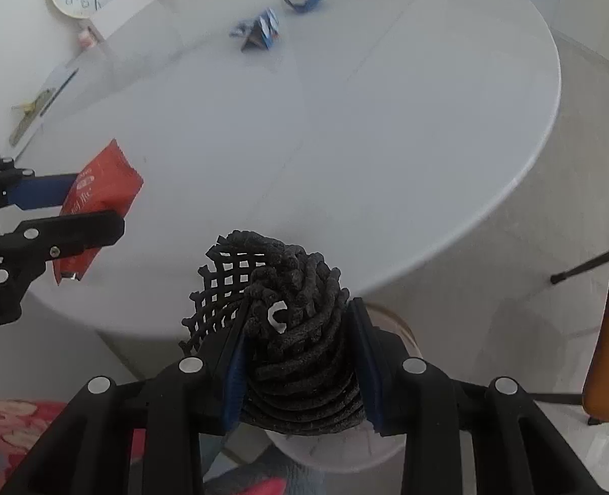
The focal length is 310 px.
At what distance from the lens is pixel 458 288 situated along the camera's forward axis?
36.04 inches

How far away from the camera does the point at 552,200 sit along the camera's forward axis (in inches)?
36.43

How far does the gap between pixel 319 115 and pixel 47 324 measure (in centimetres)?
144.2

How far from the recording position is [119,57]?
0.458 meters

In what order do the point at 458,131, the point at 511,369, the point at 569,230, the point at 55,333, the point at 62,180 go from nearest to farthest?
the point at 62,180, the point at 458,131, the point at 511,369, the point at 569,230, the point at 55,333

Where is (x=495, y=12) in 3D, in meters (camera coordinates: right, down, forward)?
(0.310, -0.369, 0.317)

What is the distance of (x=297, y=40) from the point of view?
0.349m

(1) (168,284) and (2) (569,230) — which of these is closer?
(1) (168,284)

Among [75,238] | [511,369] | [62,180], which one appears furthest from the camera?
[511,369]

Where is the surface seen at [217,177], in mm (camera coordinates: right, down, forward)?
(-85, -68, 290)

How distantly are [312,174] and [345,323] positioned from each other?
18.2 cm

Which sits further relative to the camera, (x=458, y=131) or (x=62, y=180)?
(x=458, y=131)

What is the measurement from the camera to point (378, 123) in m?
0.276

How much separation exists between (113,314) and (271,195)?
19.6 centimetres

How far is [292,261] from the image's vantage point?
0.115 meters

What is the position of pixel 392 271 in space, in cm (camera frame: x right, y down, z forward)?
(6.6, 1.9, 22.8)

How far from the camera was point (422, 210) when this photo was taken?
0.785ft

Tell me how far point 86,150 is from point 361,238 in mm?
410

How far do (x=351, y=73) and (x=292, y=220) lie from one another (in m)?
0.190

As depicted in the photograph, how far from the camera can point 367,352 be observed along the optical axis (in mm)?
87

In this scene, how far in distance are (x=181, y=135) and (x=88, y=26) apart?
2.013 ft

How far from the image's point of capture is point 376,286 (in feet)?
0.765

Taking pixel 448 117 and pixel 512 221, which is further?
pixel 512 221
